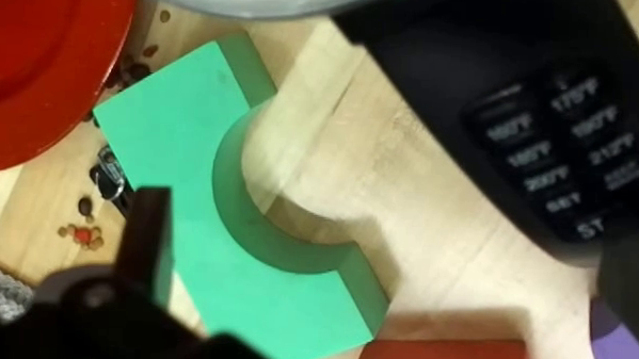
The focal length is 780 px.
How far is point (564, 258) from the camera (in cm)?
16.0
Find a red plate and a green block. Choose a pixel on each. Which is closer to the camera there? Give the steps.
Red plate: pixel (25, 45), depth: about 41.8 cm
Green block: pixel (285, 293), depth: about 36.1 cm
Compare the depths: 36.1 < 41.8
Answer: green block
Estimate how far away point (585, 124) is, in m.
0.14
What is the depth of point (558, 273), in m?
0.35
